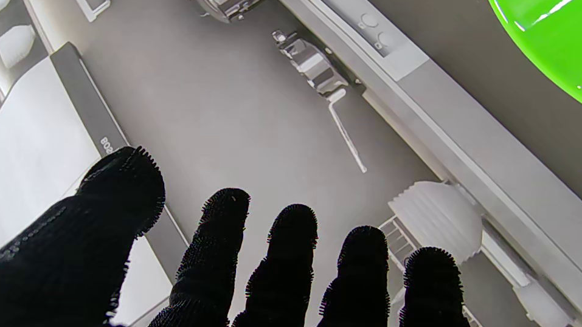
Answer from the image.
The distance from the camera to point x=232, y=82 is 52 centimetres.
The distance from the camera to point x=394, y=169 is 46 centimetres.
The distance from the camera to point x=270, y=109 is 50 centimetres.
The distance from the camera to point x=394, y=43 is 51 centimetres.
The distance from the camera to point x=481, y=13 is 34 centimetres.
The distance from the camera to point x=246, y=173 is 48 centimetres.
Along the camera's viewing axis, point x=125, y=46 is 57 centimetres out.
